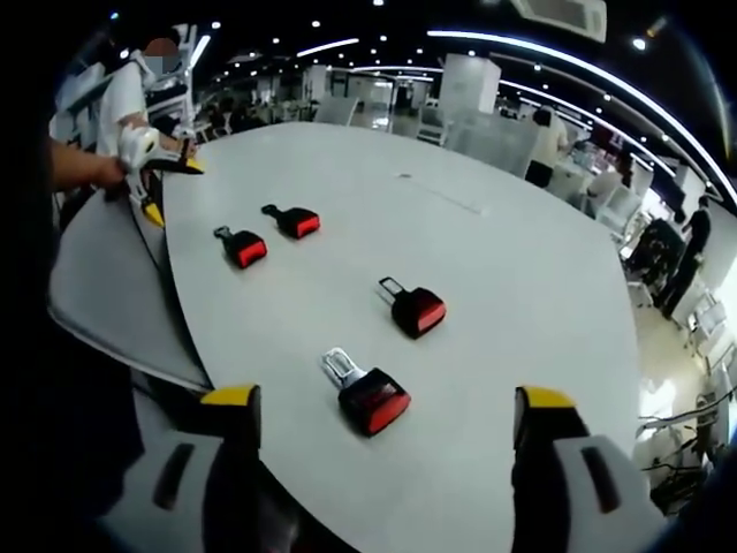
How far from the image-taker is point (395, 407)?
7.21 inches

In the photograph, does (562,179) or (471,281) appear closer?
(471,281)

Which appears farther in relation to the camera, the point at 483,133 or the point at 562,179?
the point at 562,179

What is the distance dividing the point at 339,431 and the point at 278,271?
226mm

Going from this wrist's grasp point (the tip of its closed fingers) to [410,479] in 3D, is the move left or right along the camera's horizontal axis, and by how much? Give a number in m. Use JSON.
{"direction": "right", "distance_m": 0.025}

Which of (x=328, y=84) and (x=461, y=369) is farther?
(x=328, y=84)

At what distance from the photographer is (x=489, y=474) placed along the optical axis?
15.6 cm

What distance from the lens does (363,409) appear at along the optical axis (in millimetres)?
177

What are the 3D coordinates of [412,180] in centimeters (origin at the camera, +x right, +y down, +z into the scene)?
(9.8, -27.7, 62.1)

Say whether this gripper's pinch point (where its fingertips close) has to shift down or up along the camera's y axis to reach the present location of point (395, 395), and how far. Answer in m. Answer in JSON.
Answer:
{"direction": "down", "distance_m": 0.033}

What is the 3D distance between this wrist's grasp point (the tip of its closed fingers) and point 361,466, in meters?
0.103

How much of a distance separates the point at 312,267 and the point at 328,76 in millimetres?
5831

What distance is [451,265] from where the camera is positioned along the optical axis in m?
0.367

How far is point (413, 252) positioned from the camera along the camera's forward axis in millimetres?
380

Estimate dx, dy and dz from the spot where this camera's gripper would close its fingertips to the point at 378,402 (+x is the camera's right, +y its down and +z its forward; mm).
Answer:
(-3, 36, 56)

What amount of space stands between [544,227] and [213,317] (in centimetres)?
73.7

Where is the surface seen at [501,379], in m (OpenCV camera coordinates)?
(0.139, 0.109, 0.232)

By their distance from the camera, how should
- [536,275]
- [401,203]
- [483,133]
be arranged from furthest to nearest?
[483,133]
[401,203]
[536,275]

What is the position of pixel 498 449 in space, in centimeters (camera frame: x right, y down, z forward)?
(11.8, 16.4, 17.4)

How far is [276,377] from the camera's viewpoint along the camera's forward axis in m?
0.215

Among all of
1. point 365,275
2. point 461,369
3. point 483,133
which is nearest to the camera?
point 461,369

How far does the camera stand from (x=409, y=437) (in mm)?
186

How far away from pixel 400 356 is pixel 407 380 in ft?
0.094

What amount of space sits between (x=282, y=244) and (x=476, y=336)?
0.311 metres

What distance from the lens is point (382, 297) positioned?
306 mm

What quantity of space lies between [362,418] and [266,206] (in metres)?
0.437

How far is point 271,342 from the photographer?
24.2cm
